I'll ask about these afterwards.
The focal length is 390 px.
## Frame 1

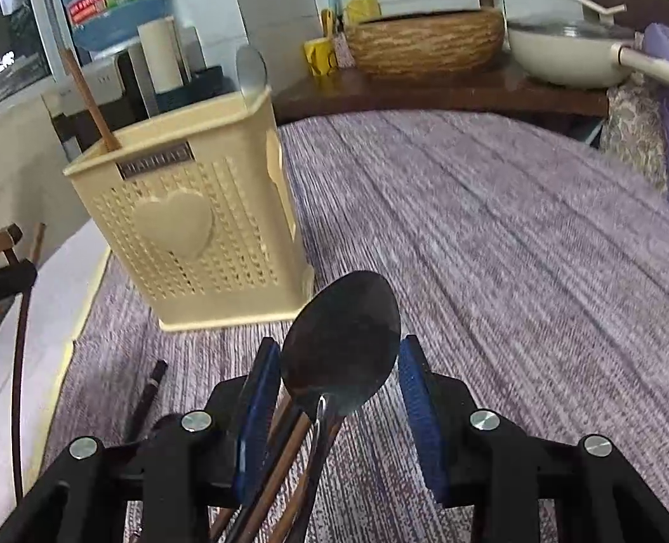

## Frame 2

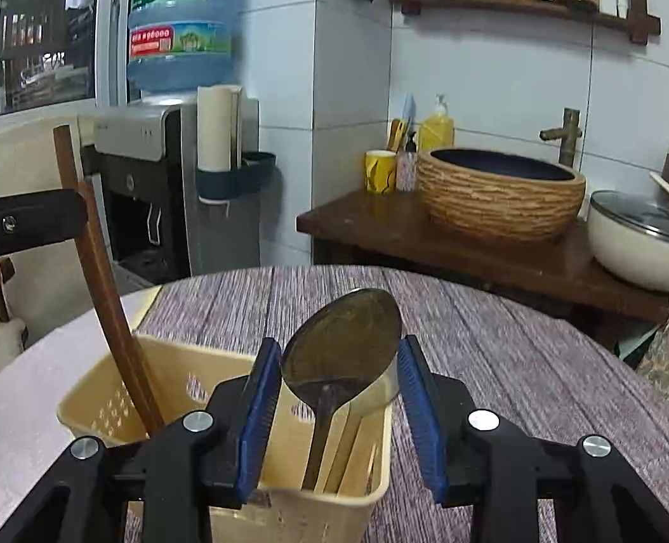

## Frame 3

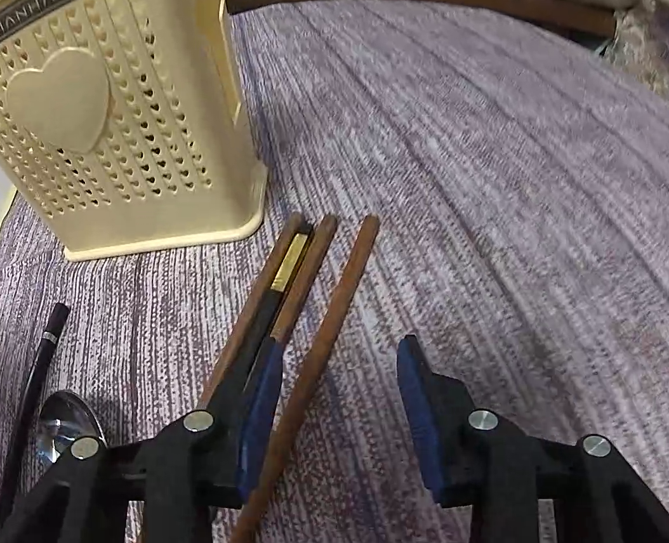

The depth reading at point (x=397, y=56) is 0.31 metres.
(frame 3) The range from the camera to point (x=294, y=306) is 0.16 metres.
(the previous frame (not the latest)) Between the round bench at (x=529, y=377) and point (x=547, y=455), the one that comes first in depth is point (x=547, y=455).
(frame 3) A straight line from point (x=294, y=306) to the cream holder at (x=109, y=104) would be 0.11 metres long.
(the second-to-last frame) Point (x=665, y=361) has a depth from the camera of 0.51 metres.
